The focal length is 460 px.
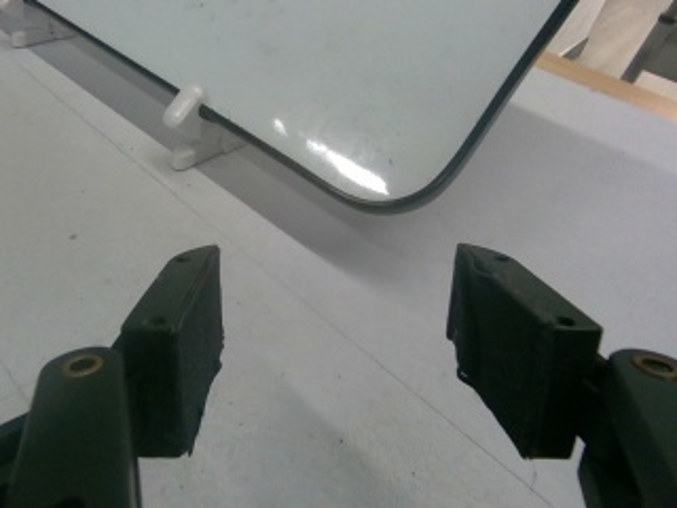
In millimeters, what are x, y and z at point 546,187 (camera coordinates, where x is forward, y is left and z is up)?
(259, -112, 36)

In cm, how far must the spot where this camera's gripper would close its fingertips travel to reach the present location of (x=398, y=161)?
7.8

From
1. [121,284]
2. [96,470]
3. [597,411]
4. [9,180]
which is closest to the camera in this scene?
[96,470]

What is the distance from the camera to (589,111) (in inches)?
12.97

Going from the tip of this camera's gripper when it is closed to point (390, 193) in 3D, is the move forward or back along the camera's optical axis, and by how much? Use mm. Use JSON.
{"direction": "forward", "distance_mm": 61}

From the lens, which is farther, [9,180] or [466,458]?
[9,180]

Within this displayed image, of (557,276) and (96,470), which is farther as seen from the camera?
(557,276)

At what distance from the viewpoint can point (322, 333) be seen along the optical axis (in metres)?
0.17

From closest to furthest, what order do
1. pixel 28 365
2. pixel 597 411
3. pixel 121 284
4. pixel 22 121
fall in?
pixel 597 411 → pixel 28 365 → pixel 121 284 → pixel 22 121

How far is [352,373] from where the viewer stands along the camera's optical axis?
0.529 feet

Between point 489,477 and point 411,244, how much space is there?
0.324 feet

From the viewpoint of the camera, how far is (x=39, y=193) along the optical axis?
19.4cm

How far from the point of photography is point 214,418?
0.14 metres

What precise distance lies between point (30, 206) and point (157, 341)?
0.16m

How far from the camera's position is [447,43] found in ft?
0.58

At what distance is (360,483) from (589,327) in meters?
0.09

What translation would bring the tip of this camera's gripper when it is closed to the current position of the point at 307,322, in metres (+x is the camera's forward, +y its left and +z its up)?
(0.059, 0.010, -0.019)

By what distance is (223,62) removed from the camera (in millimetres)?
206

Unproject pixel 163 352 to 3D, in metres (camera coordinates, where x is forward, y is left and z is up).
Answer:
(0.070, 0.027, -0.015)

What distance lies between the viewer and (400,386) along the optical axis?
0.16m

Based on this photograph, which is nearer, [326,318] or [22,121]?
[326,318]

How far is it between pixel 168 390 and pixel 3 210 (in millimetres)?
167

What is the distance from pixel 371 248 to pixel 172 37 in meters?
0.14

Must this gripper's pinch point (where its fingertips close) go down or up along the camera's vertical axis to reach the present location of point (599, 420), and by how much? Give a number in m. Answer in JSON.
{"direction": "down", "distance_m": 0.018}

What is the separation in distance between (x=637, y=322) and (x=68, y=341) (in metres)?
0.22

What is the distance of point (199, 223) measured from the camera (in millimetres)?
198

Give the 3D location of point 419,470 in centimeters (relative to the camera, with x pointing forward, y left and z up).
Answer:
(14.3, -2.4, -6.6)
